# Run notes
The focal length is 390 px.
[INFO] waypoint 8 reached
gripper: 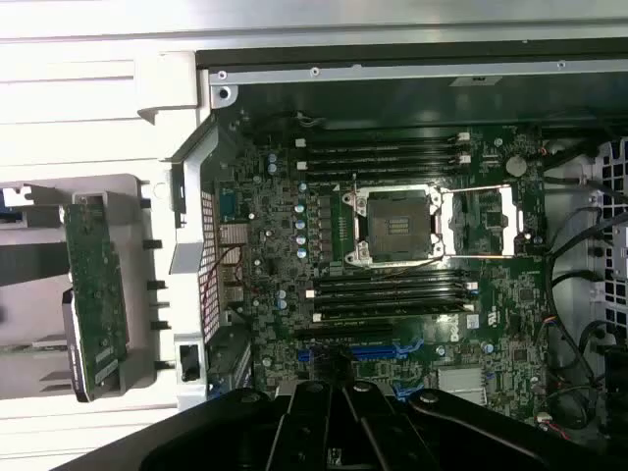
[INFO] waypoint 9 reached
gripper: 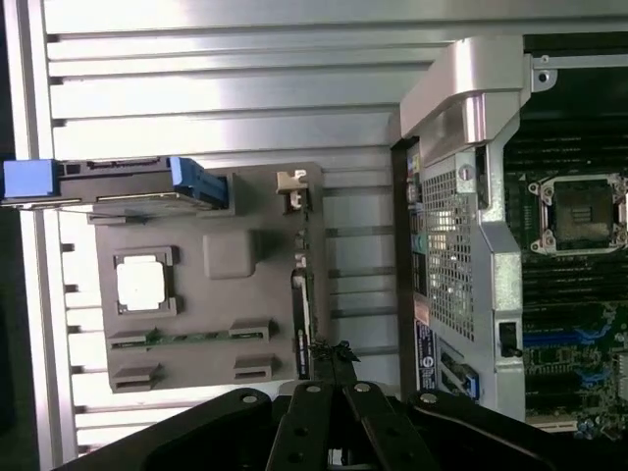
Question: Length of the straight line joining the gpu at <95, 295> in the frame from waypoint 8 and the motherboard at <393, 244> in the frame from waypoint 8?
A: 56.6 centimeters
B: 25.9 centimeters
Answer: B

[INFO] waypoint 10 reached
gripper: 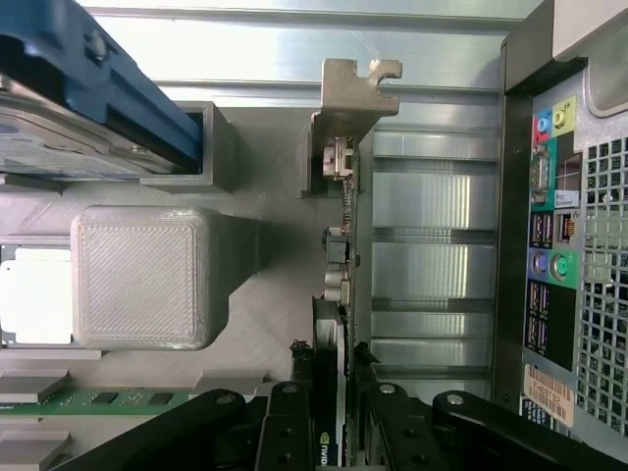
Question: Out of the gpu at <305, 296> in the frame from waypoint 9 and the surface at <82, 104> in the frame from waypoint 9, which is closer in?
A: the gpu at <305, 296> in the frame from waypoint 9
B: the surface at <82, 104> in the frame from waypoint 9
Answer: A

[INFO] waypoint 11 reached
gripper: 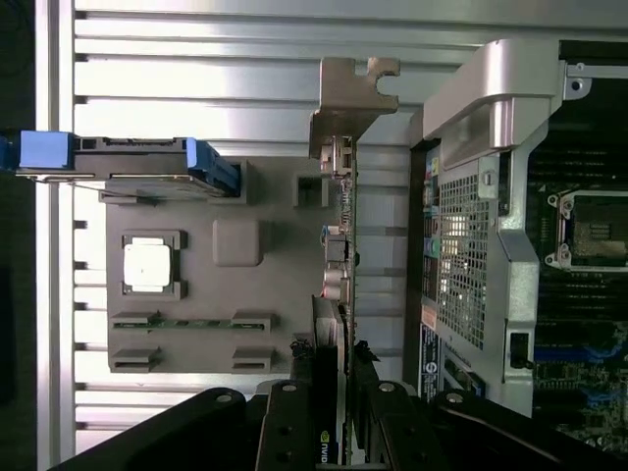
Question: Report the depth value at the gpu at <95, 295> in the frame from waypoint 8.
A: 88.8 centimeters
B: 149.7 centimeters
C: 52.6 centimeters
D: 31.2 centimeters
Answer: D

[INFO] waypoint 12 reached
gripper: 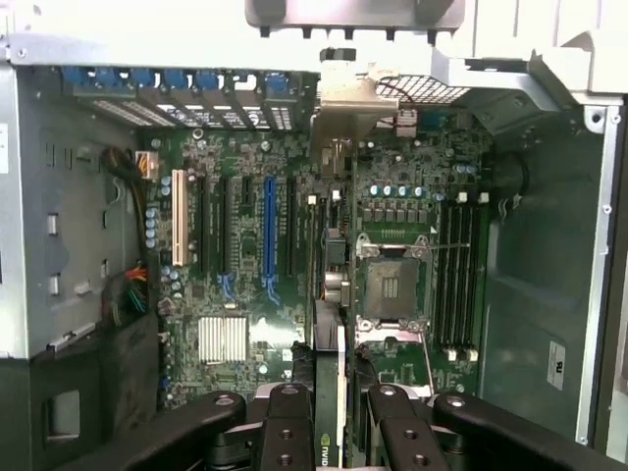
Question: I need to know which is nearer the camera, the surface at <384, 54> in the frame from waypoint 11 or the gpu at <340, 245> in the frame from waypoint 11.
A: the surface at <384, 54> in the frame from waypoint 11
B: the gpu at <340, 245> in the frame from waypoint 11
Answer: B

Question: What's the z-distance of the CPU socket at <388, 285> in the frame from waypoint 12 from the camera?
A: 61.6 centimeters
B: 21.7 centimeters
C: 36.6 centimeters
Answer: C

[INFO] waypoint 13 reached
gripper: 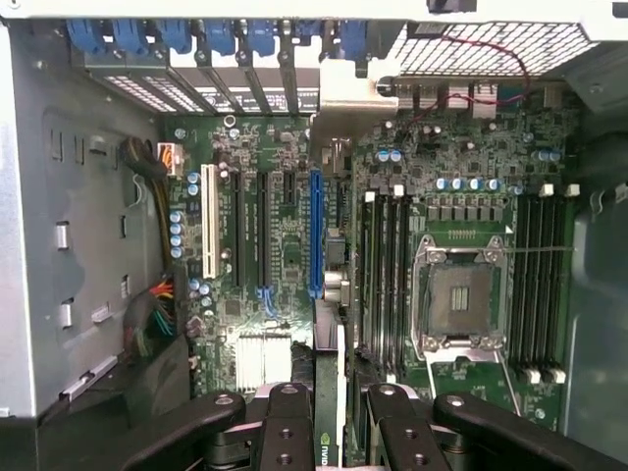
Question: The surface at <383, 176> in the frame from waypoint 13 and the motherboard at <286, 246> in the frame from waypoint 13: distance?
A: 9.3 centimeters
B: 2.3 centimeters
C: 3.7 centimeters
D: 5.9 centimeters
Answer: A

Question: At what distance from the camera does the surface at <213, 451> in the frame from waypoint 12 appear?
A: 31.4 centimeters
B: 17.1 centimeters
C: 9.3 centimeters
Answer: C

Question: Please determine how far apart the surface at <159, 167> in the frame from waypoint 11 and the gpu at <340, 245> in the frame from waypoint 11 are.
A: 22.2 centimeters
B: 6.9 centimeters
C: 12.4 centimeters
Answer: C

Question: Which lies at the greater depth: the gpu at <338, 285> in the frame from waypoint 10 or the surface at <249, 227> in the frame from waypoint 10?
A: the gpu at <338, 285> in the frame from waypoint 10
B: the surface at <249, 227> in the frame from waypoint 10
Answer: B

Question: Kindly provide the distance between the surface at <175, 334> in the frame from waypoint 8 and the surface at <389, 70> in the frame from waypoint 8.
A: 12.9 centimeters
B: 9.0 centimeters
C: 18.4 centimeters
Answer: C

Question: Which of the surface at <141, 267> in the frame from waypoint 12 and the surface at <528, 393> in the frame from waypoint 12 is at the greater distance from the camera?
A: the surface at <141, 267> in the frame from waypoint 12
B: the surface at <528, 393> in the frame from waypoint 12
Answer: A

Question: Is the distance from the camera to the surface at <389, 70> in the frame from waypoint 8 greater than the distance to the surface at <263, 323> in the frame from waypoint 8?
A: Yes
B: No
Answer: B

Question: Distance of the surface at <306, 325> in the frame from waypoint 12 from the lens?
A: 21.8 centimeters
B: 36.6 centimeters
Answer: B

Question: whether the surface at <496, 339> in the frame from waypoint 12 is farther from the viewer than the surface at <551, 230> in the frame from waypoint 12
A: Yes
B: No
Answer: A

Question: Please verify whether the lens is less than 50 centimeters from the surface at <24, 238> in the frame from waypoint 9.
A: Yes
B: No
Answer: A

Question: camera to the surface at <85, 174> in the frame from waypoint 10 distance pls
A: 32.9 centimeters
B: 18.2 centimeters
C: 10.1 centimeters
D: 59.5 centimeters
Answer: B

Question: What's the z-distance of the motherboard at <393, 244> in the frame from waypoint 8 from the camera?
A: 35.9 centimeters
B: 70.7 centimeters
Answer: A

